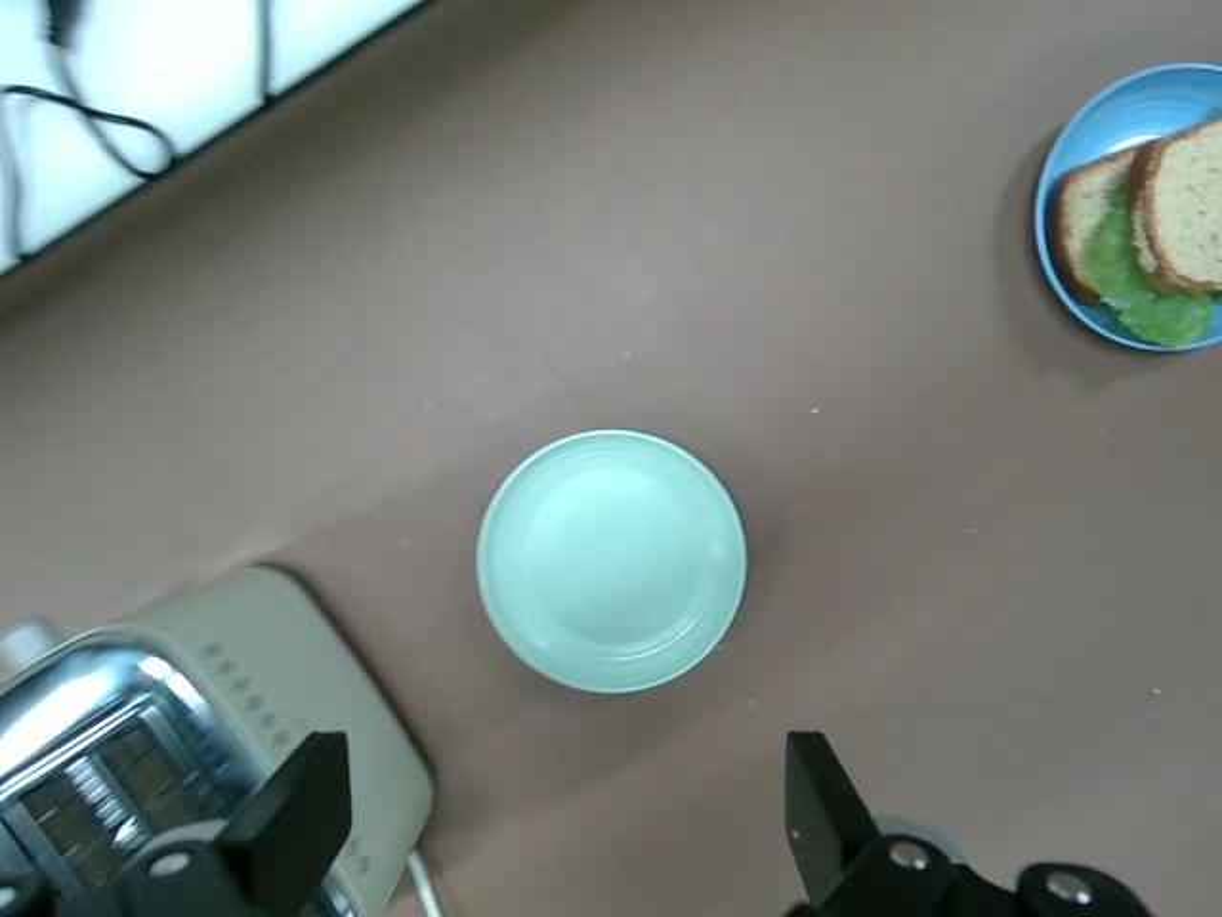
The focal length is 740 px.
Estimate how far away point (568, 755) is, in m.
0.59
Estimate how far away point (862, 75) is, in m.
0.54
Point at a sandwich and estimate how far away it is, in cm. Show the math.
Pixel: (1135, 214)
Edge pixels: (1135, 148), (1135, 333)
Apparent size = 333 - 148 = 185 px
Actual size ≈ 12.3 cm
Depth = focal length · actual size / apparent size = 740 · 12.3 / 185 = 49.2 cm
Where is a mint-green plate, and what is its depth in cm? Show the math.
Pixel: (613, 545)
Edge pixels: (478, 561), (745, 561)
Apparent size = 745 - 478 = 267 px
Actual size ≈ 19.9 cm
Depth = focal length · actual size / apparent size = 740 · 19.9 / 267 = 55.2 cm
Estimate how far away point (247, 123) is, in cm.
54.6
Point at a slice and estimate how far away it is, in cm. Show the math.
Pixel: (1177, 170)
Edge pixels: (1176, 134), (1176, 291)
Apparent size = 291 - 134 = 157 px
Actual size ≈ 9.9 cm
Depth = focal length · actual size / apparent size = 740 · 9.9 / 157 = 46.7 cm
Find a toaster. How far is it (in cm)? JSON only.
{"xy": [146, 725], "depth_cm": 40.1}
